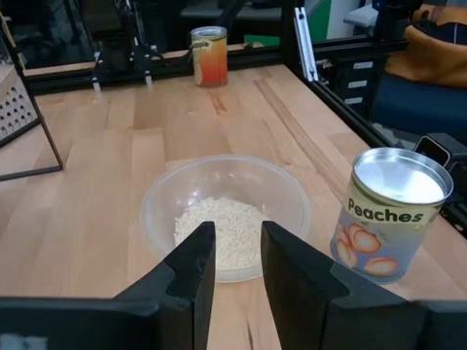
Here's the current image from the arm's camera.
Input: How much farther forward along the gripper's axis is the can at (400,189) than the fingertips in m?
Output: 0.111
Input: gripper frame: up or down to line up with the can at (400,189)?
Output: down
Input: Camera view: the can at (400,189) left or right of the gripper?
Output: right
